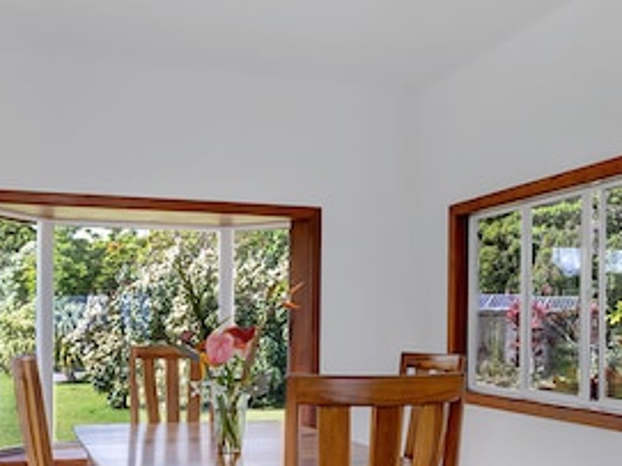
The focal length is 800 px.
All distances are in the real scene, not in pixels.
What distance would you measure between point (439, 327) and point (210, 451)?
2.65 m

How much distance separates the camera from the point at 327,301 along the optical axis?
5.38 metres

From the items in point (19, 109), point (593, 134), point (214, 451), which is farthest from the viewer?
point (19, 109)

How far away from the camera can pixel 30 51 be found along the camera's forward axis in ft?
16.0

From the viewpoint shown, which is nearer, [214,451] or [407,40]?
[214,451]

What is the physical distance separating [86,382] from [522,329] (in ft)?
9.29

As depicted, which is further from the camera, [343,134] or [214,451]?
[343,134]

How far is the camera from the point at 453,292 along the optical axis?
5.13 metres

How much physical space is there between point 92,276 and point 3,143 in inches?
41.1

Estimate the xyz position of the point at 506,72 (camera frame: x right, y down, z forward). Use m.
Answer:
(1.11, -0.90, 4.82)

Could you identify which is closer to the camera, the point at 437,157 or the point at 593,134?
the point at 593,134

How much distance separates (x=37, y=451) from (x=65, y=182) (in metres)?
2.71

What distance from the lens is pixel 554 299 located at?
442 cm

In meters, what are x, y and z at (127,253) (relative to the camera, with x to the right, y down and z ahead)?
(-1.26, 0.15, 5.40)

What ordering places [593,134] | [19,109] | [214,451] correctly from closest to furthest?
[214,451]
[593,134]
[19,109]

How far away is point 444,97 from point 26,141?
2.69 m

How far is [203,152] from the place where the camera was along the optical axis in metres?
5.18

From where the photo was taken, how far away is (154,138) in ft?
16.7

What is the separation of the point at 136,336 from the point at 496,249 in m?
2.42

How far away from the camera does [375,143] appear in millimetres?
5640

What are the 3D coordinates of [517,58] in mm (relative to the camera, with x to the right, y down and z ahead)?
(1150, -960, 4728)

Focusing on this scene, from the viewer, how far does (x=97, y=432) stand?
331 cm

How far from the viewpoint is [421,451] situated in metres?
1.83
